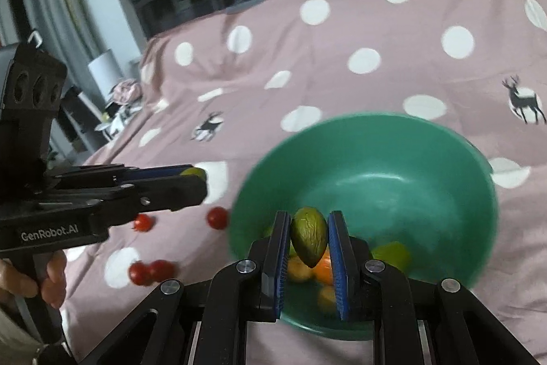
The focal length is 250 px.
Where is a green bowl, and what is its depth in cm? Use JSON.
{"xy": [396, 119], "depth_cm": 23.6}
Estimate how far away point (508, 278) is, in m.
0.150
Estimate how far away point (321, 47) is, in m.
0.533
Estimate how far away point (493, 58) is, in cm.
35.2
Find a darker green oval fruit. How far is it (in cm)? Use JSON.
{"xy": [308, 235], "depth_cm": 11.0}
